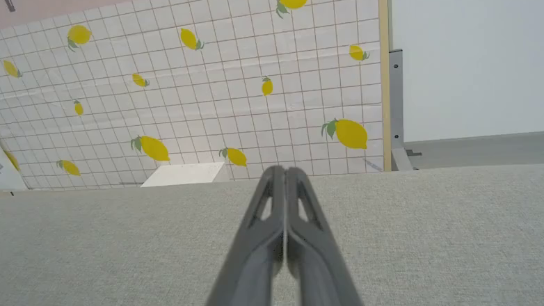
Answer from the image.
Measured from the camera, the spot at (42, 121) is 109.2 centimeters away.
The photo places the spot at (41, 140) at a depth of 113.1 centimeters.
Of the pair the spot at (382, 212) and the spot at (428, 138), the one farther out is the spot at (428, 138).
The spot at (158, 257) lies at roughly 33.7 centimeters from the camera.
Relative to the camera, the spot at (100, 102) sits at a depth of 101.8 centimeters.
